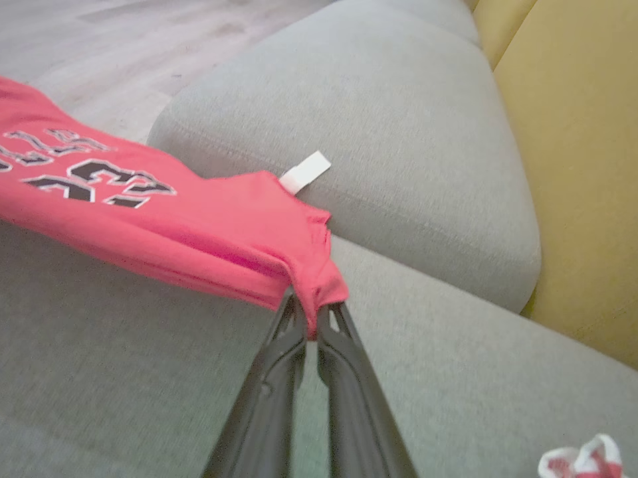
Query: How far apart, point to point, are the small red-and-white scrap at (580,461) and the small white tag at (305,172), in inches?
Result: 13.5 in
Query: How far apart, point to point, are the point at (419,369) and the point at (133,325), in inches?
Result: 6.7 in
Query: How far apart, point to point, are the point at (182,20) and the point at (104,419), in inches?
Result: 74.9 in
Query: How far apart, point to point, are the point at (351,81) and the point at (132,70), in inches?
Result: 38.2 in
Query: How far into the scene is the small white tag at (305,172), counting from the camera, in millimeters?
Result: 397 mm
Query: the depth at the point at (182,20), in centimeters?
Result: 158.2 cm
